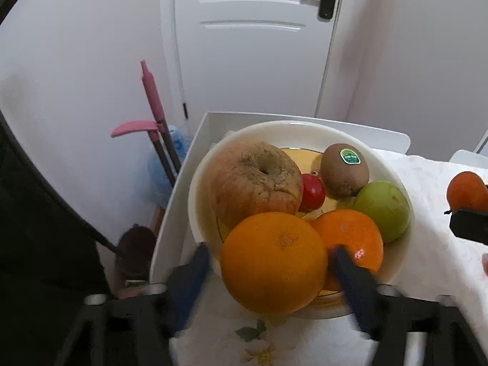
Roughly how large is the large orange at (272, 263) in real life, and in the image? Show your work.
Physical span ≈ 5.3 cm
Endpoints: (220, 263), (327, 263)
Span in pixels = 327 - 220 = 107 px
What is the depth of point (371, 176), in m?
0.220
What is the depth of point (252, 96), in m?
1.075
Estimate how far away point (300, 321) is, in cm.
14.2
